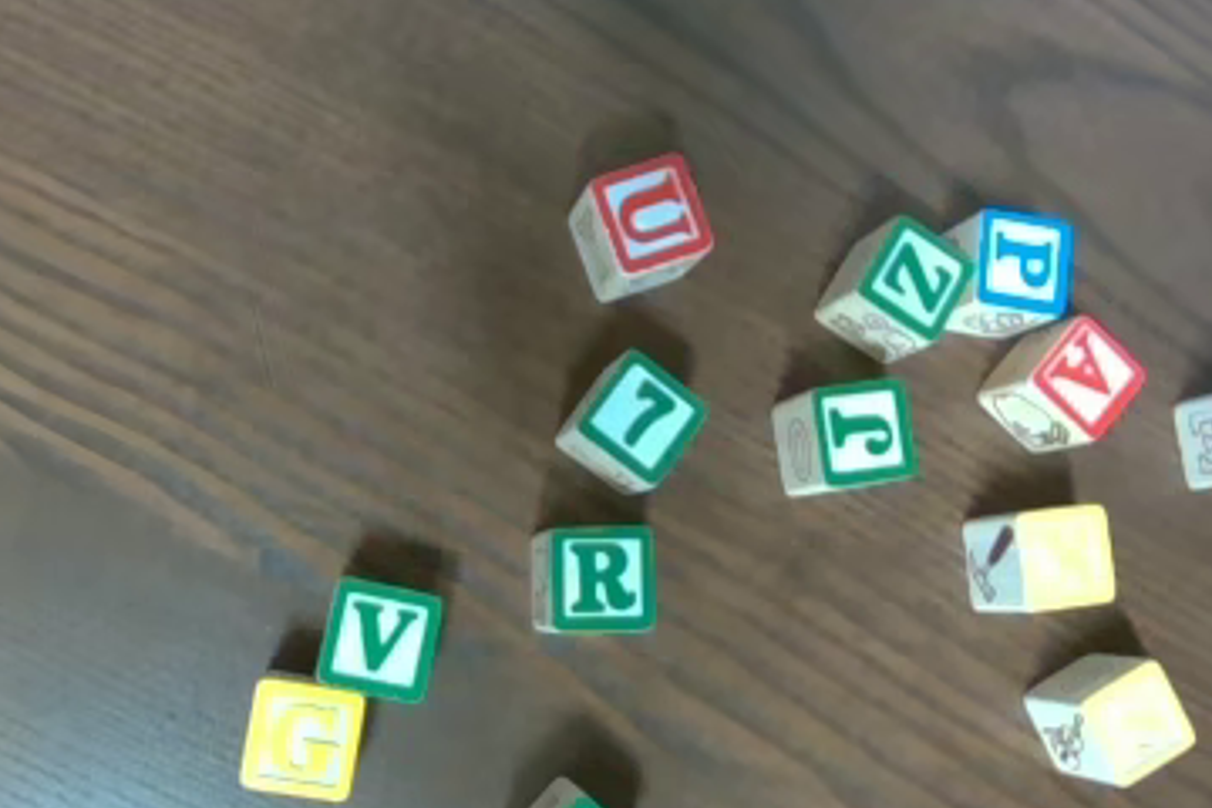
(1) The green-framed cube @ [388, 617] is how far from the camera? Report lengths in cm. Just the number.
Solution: 30.5
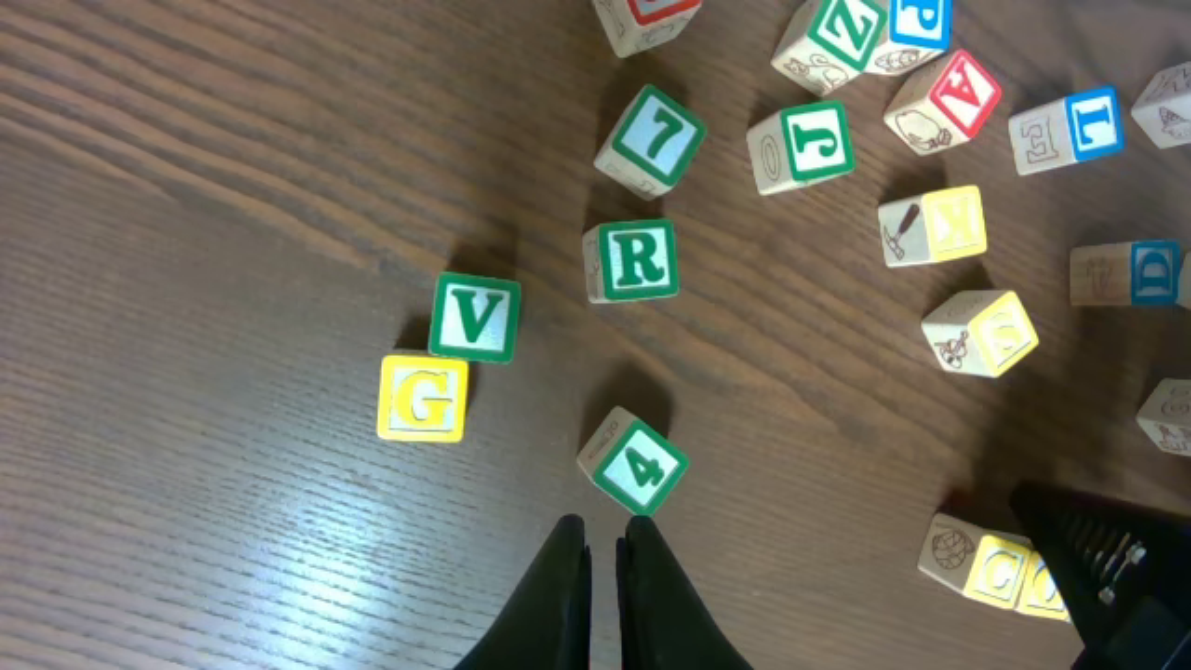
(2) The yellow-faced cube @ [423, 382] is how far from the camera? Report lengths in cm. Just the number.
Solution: 21.6
